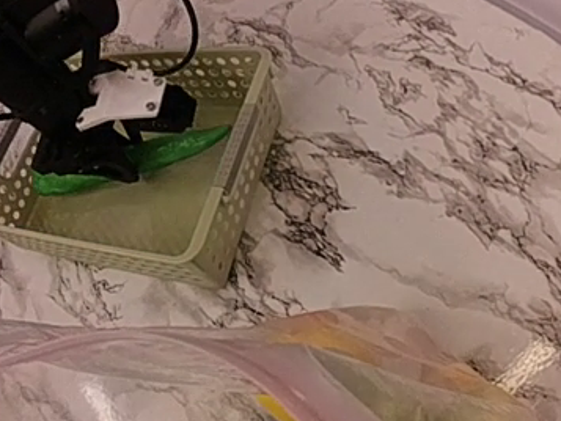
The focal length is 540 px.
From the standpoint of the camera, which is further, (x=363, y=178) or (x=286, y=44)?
(x=286, y=44)

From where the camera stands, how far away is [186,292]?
471mm

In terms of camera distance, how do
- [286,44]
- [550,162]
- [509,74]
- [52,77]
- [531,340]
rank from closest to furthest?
[531,340], [52,77], [550,162], [509,74], [286,44]

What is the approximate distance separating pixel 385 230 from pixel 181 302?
0.187 meters

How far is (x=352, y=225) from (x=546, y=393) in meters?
0.208

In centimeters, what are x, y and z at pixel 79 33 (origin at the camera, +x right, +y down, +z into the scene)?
(-14.2, -12.2, 35.0)

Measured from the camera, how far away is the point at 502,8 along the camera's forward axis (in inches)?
20.71

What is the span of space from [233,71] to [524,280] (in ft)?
1.053

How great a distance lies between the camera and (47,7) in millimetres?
335

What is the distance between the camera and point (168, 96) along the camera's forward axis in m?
0.421

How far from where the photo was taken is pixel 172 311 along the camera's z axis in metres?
0.465

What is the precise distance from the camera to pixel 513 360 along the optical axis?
1.189 feet

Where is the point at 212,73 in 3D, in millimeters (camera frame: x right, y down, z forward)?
(-67, -132, 513)

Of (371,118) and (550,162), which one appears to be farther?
(371,118)

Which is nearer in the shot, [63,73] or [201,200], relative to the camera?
[63,73]

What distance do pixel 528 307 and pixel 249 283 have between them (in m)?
0.229

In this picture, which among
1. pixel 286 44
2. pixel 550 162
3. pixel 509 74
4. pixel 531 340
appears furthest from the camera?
pixel 286 44

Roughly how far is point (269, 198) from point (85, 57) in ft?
0.667

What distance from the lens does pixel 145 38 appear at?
2.201 feet

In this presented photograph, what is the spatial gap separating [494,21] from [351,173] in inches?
9.30

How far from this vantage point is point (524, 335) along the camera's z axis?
36.9 centimetres

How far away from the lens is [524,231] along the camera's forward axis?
0.406 m

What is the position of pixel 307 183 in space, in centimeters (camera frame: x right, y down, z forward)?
(2.4, -2.5, 48.8)
